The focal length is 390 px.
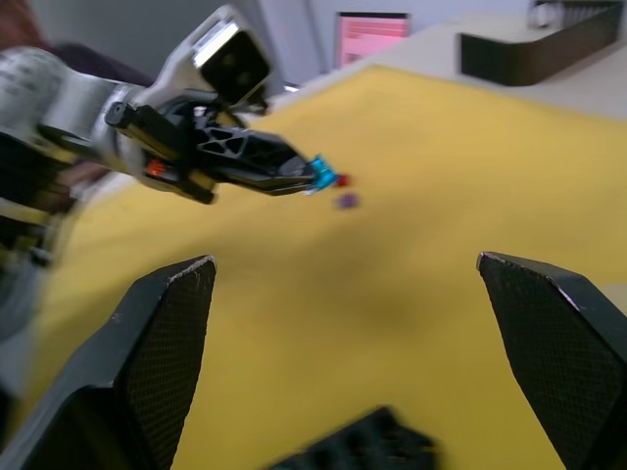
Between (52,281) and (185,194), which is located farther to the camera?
(52,281)

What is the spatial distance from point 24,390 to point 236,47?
0.29 meters

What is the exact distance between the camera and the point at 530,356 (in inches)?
3.14

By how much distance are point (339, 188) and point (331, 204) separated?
0.03 m

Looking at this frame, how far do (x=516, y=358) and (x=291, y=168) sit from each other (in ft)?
0.49

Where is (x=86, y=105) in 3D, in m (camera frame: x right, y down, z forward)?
(-0.156, -0.089, 0.262)

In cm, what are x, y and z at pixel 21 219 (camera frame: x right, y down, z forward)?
(-22.3, -1.2, 29.1)

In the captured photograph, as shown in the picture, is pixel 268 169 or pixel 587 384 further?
pixel 268 169

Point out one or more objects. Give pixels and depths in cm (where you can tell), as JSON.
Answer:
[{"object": "red fuse", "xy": [341, 181]}, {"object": "purple fuse", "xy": [346, 200], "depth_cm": 35.9}]

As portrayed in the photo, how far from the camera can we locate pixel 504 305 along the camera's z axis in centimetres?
9.1

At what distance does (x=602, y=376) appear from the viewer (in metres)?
0.06

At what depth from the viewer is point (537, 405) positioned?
7.8cm

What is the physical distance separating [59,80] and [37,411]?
0.29 metres

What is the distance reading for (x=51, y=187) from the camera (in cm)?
29.5

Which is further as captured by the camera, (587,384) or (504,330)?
(504,330)

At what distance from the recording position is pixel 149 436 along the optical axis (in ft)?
0.20

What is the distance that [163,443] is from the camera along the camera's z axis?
0.07 metres

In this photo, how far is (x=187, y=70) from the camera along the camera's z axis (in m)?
0.24
